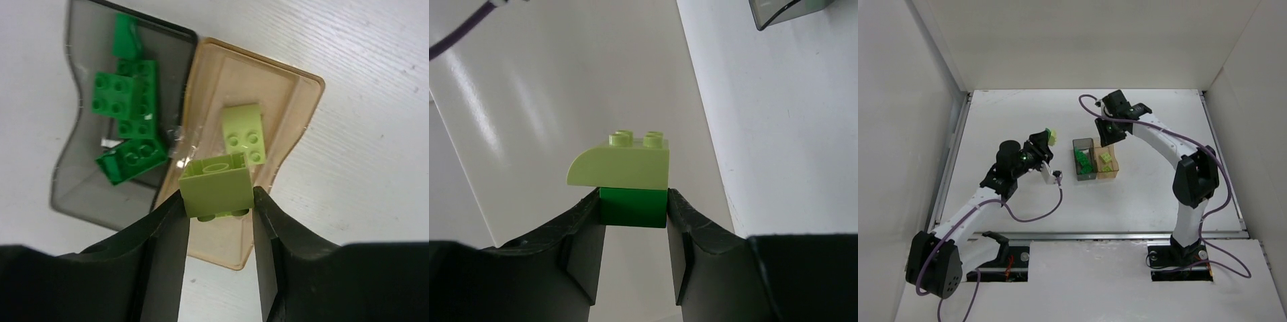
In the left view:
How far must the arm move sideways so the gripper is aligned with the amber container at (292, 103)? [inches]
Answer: Right by 2.2 inches.
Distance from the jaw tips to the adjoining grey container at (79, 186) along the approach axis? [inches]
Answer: 3.2 inches.
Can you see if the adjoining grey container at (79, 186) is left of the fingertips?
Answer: Yes.
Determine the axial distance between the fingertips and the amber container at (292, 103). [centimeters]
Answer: 10.5 centimeters.
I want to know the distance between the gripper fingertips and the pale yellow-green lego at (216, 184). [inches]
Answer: 0.8 inches.
